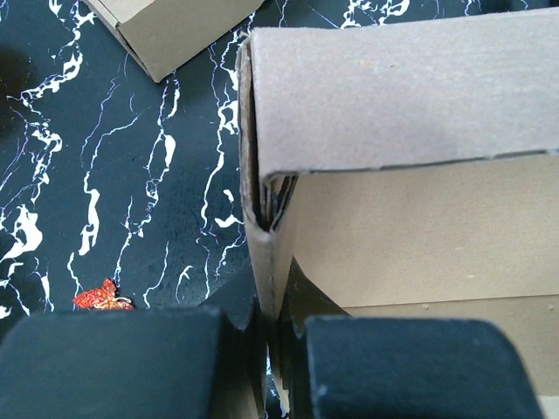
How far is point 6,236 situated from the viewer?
267mm

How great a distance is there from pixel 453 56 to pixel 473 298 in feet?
0.610

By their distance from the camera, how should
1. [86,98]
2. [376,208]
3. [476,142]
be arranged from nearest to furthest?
[476,142] → [376,208] → [86,98]

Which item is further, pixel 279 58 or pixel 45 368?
pixel 279 58

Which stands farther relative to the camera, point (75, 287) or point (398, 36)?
point (75, 287)

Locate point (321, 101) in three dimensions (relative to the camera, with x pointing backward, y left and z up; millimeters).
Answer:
(-71, -9, 23)

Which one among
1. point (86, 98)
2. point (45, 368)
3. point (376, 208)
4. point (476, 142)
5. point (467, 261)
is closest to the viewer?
point (45, 368)

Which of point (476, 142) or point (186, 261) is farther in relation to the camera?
point (186, 261)

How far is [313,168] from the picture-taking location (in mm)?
63

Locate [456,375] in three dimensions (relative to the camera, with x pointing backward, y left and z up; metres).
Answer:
(-0.033, -0.017, -0.016)

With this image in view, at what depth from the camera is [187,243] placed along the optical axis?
9.98 inches

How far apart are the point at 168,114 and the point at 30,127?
122mm

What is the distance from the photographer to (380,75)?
7.4 cm

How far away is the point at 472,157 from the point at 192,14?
26.3 cm

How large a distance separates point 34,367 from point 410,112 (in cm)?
7.2

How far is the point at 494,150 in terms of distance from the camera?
2.54 inches

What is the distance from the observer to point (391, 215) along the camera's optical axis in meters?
0.164

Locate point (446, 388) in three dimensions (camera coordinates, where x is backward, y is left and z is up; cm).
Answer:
(-3.3, -1.6, -1.7)

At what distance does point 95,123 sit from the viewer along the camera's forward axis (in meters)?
0.284

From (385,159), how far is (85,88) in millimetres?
312

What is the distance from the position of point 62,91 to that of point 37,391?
333 mm

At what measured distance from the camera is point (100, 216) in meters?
0.264

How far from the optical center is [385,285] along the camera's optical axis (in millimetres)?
203
